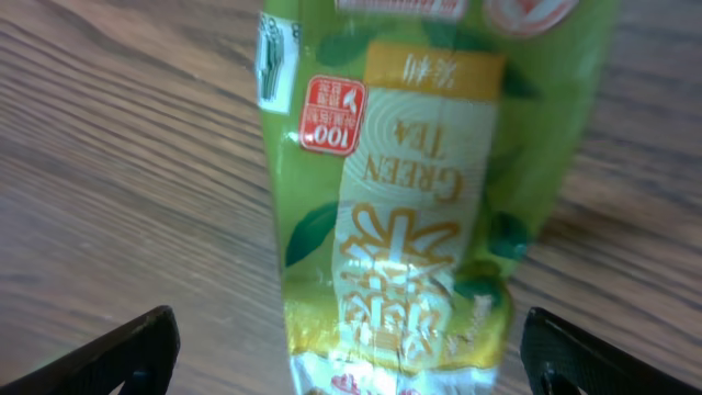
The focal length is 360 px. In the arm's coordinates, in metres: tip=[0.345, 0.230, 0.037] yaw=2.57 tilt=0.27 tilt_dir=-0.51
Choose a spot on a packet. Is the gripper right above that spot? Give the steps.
Packet: at (425, 93)
Going straight down, the gripper lands at: (347, 326)
Error right in the picture ~ 0.014 m
Error up in the picture ~ 0.060 m
Picture right, in the arm's axes = (cos(yaw), sin(yaw)) = (cos(2.57), sin(2.57)) = (-0.841, 0.541)
Picture up, in the arm's axes = (-sin(yaw), cos(yaw)) = (-0.541, -0.841)
Move = error right * picture right + error up * picture up = 0.014 * (-0.841, 0.541) + 0.060 * (-0.541, -0.841) = (-0.044, -0.043) m
New position = tip + move = (0.345, 0.230) + (-0.044, -0.043) = (0.301, 0.187) m
Distance to move = sqrt((-0.044)**2 + (-0.043)**2) = 0.062 m
Lined up (within 0.02 m)? 0.062 >= 0.02, so no
